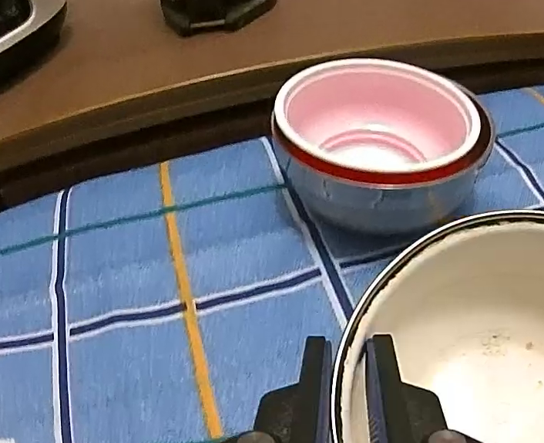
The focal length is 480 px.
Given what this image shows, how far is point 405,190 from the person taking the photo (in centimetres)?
21.5

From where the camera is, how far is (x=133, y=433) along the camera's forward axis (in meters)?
0.204

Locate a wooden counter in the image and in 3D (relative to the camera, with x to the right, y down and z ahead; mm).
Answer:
(338, 5), at (58, -205, 416)

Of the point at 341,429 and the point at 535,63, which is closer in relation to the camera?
the point at 341,429

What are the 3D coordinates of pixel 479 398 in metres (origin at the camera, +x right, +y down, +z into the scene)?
(0.067, 0.059, 0.137)

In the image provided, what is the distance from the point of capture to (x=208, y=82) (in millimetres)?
335

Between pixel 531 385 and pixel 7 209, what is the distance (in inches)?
14.17

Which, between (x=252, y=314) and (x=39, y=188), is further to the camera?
(x=39, y=188)

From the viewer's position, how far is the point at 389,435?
0.079 meters

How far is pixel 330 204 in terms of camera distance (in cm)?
24.0

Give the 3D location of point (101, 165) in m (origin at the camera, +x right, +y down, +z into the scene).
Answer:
(-0.137, -0.044, 0.359)

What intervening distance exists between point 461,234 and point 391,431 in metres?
0.067

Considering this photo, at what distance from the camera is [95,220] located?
12.02 inches

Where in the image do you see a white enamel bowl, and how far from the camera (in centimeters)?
(523, 360), 13.9 centimeters

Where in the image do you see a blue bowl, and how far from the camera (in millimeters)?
[384, 198], 221 millimeters

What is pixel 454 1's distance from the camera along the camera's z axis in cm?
41.4

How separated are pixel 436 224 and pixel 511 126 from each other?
13.5 centimetres

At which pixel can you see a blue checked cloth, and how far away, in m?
(122,283), 0.266 m

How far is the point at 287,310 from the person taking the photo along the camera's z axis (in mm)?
245

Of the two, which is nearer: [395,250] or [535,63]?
[395,250]

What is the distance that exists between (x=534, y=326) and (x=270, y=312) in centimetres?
14.0

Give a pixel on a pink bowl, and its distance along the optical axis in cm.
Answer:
(377,121), 30.7 cm
